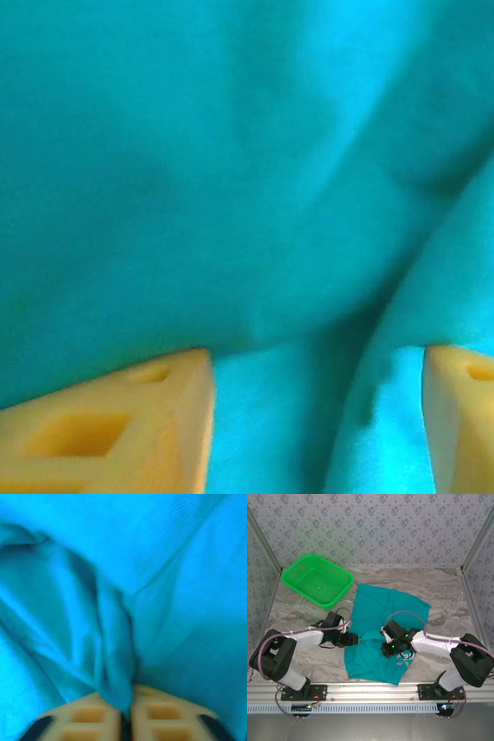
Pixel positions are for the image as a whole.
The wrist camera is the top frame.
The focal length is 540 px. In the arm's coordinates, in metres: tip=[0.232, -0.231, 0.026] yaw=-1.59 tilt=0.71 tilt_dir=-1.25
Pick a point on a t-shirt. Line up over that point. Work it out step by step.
T-shirt: pixel (272, 51)
Going straight down, the gripper lands at: (299, 366)
Error right in the picture: about -0.004 m
Error up in the picture: about 0.055 m
Picture right, in the arm's axes = (cos(yaw), sin(yaw)) = (cos(-1.59), sin(-1.59)) = (-0.019, -1.000)
Picture up, in the arm's axes = (-sin(yaw), cos(yaw)) = (1.000, -0.019)
Move = error right * picture right + error up * picture up = -0.004 * (-0.019, -1.000) + 0.055 * (1.000, -0.019) = (0.055, 0.003) m
New position = tip + move = (0.232, -0.231) + (0.055, 0.003) = (0.287, -0.228) m
Length of the move = sqrt(0.055^2 + 0.003^2) = 0.055 m
Lined up already (within 0.02 m)? 0.055 >= 0.02, so no
